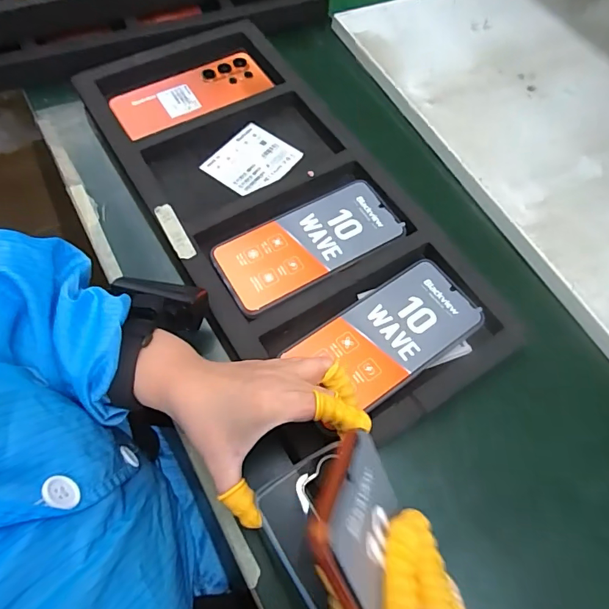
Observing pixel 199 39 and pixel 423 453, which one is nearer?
pixel 423 453

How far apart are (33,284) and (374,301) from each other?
254 millimetres

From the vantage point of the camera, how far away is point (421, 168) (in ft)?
1.556

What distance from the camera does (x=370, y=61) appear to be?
53.6cm

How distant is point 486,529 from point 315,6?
61.0 centimetres

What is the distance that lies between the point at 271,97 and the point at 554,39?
392 millimetres

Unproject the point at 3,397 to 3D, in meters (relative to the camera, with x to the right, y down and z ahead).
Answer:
(-0.157, 0.049, 0.234)

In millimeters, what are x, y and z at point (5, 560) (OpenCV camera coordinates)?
(-132, 113, 197)

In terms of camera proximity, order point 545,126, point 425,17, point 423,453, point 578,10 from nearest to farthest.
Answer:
point 423,453 < point 545,126 < point 425,17 < point 578,10

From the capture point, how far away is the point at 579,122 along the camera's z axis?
0.518 metres

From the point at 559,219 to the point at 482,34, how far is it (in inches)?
11.49

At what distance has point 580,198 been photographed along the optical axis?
0.467m

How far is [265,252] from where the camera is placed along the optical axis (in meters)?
0.407

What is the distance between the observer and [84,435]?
0.273m

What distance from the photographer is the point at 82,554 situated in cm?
22.6

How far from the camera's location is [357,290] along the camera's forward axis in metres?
0.391

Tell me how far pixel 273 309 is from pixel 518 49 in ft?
1.565

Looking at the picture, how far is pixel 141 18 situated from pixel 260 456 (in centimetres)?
52.3

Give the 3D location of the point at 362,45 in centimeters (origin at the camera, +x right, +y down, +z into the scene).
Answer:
(7.0, -31.6, 54.6)

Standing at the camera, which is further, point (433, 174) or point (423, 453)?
point (433, 174)

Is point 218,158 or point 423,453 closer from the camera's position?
point 423,453

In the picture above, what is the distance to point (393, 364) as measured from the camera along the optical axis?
1.195 ft

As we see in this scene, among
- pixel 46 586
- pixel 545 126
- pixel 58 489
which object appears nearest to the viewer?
pixel 46 586
